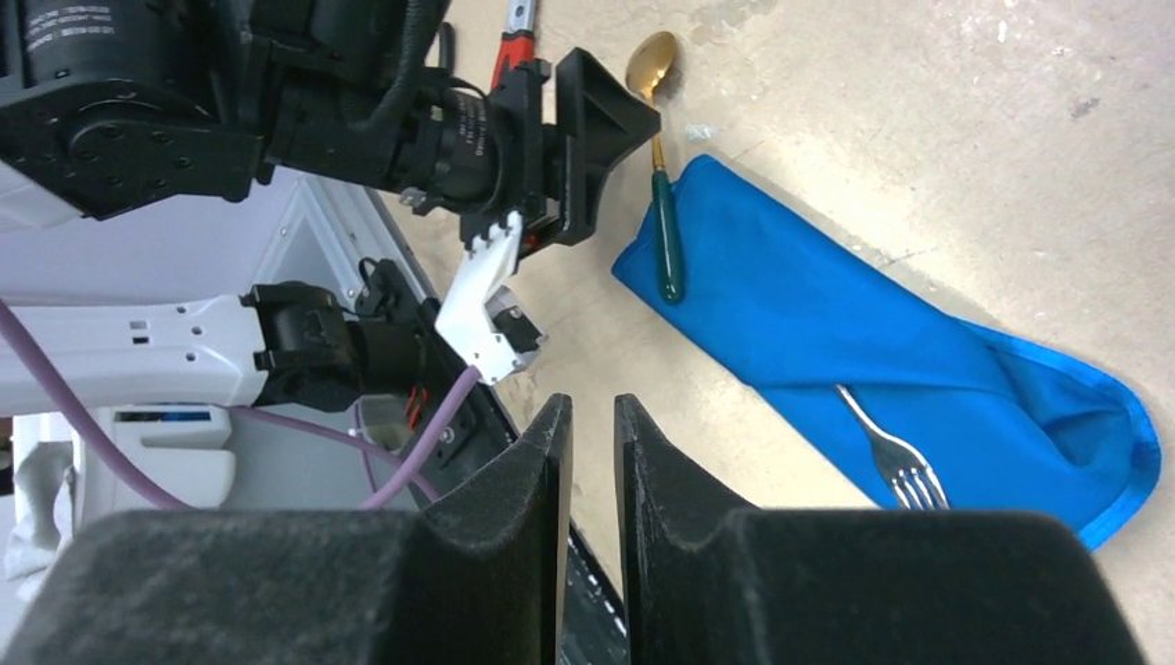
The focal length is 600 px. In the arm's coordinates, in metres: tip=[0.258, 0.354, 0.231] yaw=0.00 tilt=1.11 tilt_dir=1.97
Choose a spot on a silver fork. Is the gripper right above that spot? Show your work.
Silver fork: pixel (904, 467)
Where the gripper would land: (838, 394)
Error right in the picture ≈ 0.028 m
Error up in the picture ≈ -0.035 m
Picture right, in the arm's axes = (cos(yaw), sin(yaw)) = (cos(0.00), sin(0.00)) = (1.000, 0.000)
Picture up, in the arm's axes = (-sin(yaw), cos(yaw)) = (0.000, 1.000)
Move = error right × picture right + error up × picture up = 0.028 × (1.000, 0.000) + (-0.035) × (0.000, 1.000) = (0.028, -0.035) m
Goal = tip + move = (0.258, 0.354) + (0.028, -0.035) = (0.286, 0.319) m
Distance to move = √(0.028² + (-0.035)²) = 0.045 m
Lined up (within 0.02 m)? 0.045 ≥ 0.02, so no
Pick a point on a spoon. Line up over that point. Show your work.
Spoon: pixel (650, 61)
Where the gripper would land: (838, 394)
Error right in the picture ≈ -0.112 m
Error up in the picture ≈ 0.215 m
Picture right, in the arm's axes = (cos(yaw), sin(yaw)) = (cos(0.00), sin(0.00)) = (1.000, 0.000)
Picture up, in the arm's axes = (-sin(yaw), cos(yaw)) = (0.000, 1.000)
Move = error right × picture right + error up × picture up = -0.112 × (1.000, 0.000) + 0.215 × (0.000, 1.000) = (-0.112, 0.215) m
Goal = tip + move = (0.258, 0.354) + (-0.112, 0.215) = (0.146, 0.569) m
Distance to move = √((-0.112)² + 0.215²) = 0.242 m
Lined up before the move (within 0.02 m)? 0.242 ≥ 0.02, so no
